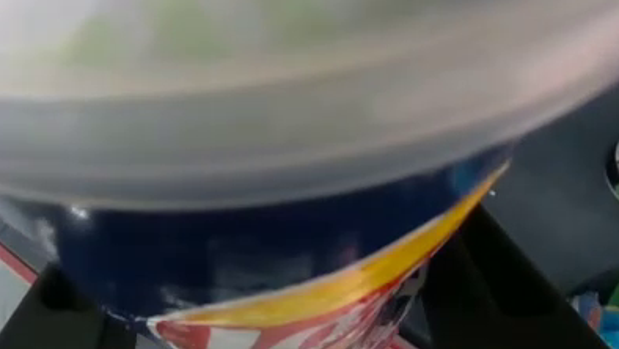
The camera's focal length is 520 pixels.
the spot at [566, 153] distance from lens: 35.4 cm
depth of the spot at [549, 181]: 34.0 cm
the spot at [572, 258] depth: 31.5 cm
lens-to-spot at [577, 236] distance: 32.3 cm
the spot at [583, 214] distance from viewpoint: 33.2 cm
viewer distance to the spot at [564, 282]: 30.7 cm
